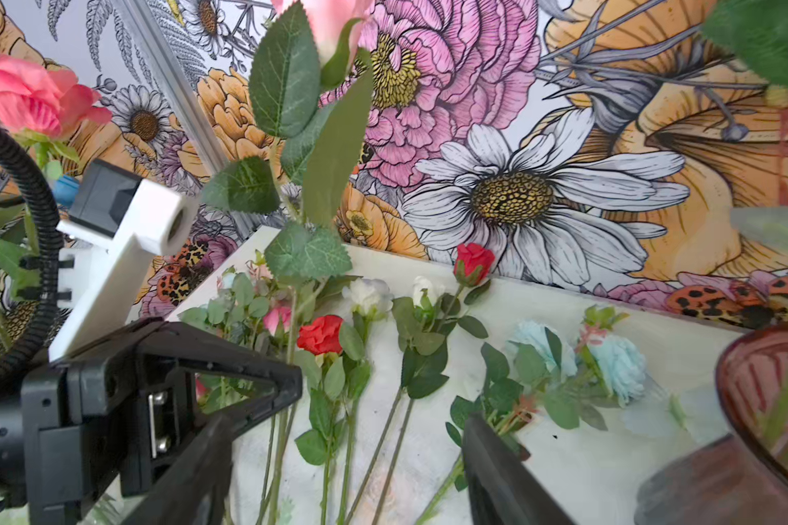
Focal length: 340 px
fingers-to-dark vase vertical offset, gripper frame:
down by 12.1 centimeters
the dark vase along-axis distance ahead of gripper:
5.6 centimeters
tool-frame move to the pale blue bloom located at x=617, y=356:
right by 27.5 centimeters; down by 17.1 centimeters; forward by 19.8 centimeters
